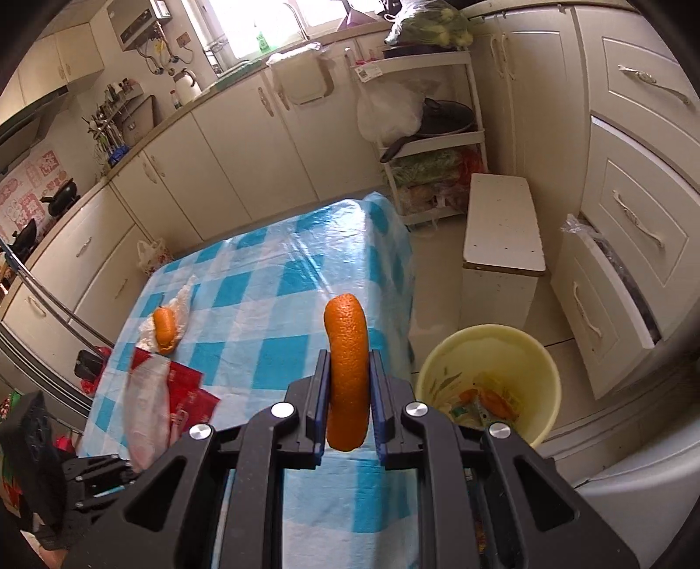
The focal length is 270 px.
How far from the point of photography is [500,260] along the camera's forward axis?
17.65 inches

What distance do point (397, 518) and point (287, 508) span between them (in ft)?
0.267

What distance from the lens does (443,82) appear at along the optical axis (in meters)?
0.713

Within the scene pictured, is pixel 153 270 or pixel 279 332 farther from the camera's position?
pixel 153 270

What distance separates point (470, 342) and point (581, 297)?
0.971 feet

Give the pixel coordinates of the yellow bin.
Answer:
[488,381]

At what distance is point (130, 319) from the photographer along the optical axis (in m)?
0.407

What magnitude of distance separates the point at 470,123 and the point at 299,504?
97.8 cm

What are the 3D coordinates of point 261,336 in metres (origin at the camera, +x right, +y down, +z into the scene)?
(-0.094, 0.046, 0.273)

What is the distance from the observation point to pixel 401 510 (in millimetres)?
149

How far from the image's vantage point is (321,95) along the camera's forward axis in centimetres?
73.2

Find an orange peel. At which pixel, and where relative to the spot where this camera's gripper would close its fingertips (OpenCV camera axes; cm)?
(347, 372), offset (-0.2, -0.4, -2.3)

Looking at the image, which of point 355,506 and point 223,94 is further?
point 223,94

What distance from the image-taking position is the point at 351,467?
159 mm

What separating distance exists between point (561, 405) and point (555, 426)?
0.173ft

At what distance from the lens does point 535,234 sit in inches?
18.01

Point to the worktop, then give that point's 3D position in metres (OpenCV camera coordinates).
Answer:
[280, 280], at (-0.085, -0.016, 0.322)

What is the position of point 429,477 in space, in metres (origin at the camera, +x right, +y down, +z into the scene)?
(0.019, 0.043, 0.050)

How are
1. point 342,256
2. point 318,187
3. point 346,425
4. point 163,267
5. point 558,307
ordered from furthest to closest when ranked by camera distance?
point 318,187
point 558,307
point 163,267
point 342,256
point 346,425

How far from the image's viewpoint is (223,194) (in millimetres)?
1149
